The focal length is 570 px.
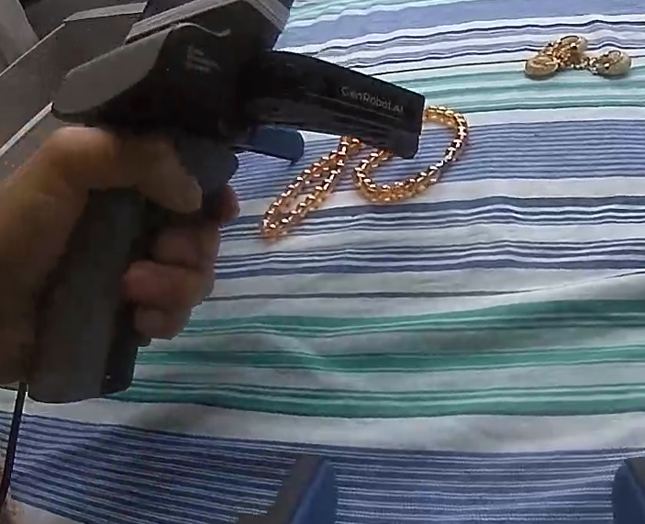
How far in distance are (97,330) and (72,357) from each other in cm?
1.4

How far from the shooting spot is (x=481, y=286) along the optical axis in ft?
0.793

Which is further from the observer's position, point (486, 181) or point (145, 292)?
point (486, 181)

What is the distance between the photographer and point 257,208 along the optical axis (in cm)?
34.1

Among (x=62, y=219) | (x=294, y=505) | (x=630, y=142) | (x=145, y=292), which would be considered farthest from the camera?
(x=630, y=142)

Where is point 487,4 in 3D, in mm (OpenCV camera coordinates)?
(131, -228, 442)

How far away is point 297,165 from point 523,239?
0.161m

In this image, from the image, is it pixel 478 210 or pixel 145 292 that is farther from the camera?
pixel 478 210

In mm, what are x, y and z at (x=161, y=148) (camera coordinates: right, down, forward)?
(-57, -39, 187)

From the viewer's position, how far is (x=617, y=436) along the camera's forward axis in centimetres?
17.3

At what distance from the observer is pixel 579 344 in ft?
0.669

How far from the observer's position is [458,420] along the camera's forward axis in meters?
0.201

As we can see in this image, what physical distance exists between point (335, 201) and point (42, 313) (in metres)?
0.175

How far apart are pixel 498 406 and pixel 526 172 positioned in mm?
136

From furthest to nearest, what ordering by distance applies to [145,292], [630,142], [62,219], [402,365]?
[630,142], [402,365], [145,292], [62,219]

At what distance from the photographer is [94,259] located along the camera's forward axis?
19.5 cm

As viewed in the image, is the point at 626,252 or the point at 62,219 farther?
the point at 626,252

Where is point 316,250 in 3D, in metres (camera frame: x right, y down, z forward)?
(-0.003, -0.006, 0.295)

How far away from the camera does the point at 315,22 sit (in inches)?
20.76

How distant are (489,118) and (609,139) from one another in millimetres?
75

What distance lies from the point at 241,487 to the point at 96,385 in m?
0.073

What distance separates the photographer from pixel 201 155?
20.2cm

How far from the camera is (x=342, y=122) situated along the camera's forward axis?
227 millimetres
